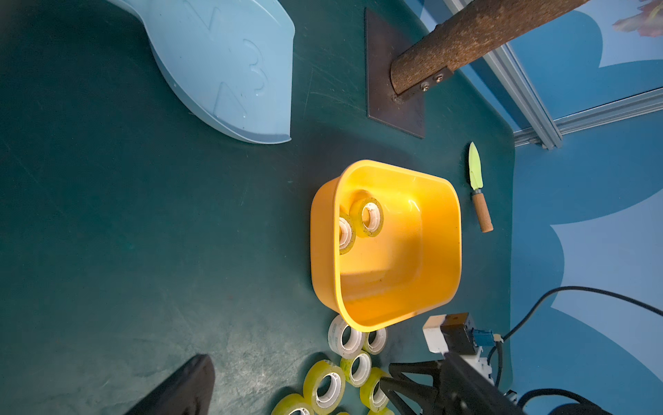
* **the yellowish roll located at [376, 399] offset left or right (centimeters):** right by 6.6
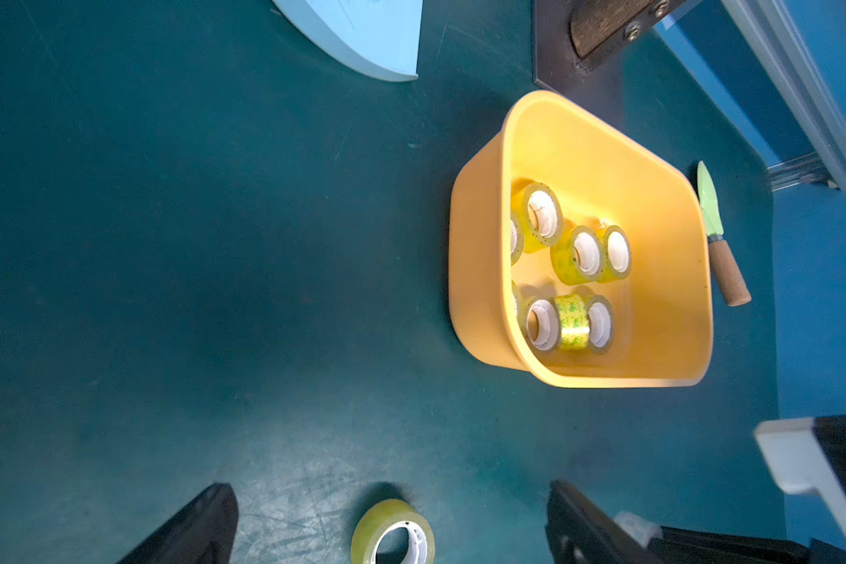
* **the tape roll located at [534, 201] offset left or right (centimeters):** right by 11.0
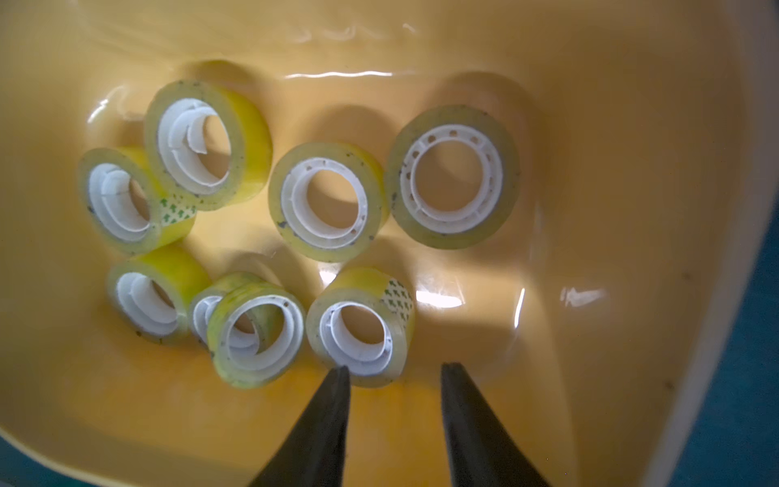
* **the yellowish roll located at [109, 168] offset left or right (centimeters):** left by 12.3
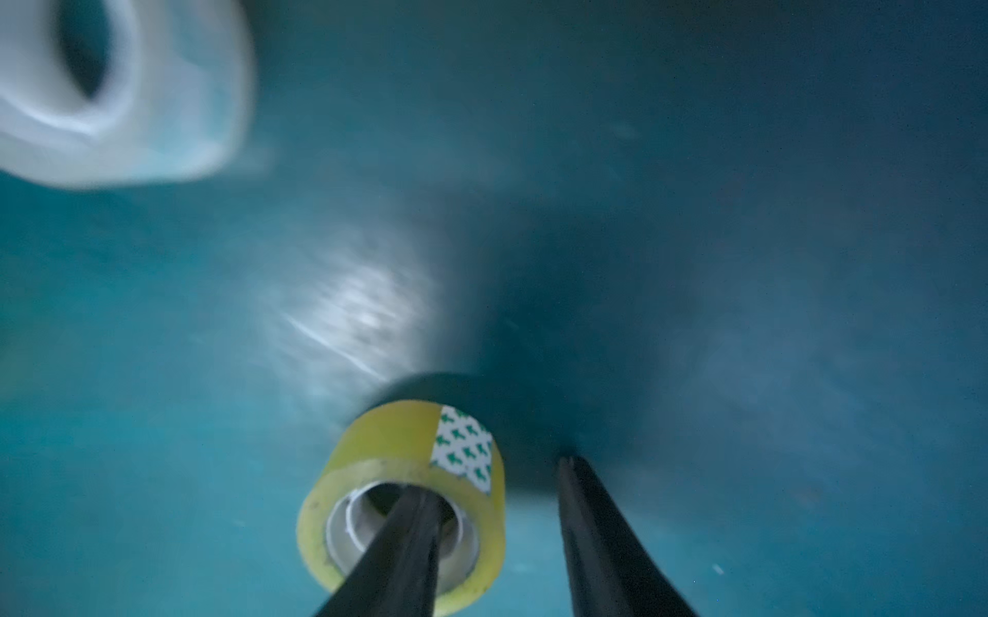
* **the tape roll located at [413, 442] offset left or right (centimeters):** left by 1.8
